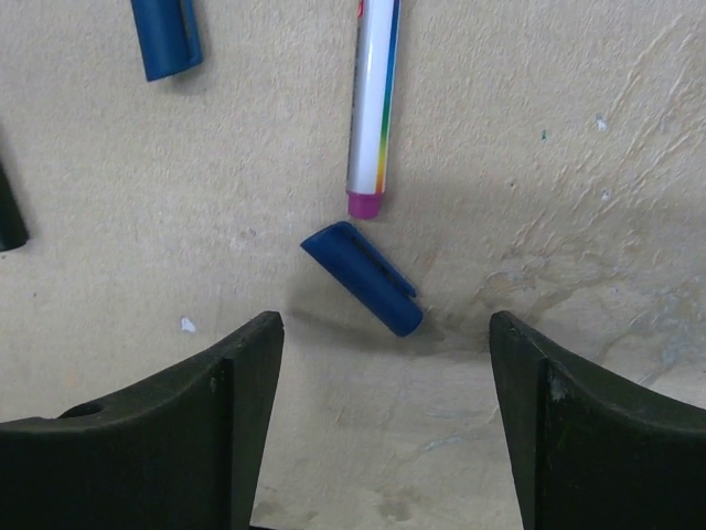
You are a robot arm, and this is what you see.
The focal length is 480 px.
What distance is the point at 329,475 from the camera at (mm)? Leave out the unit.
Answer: 185
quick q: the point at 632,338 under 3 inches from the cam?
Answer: Nope
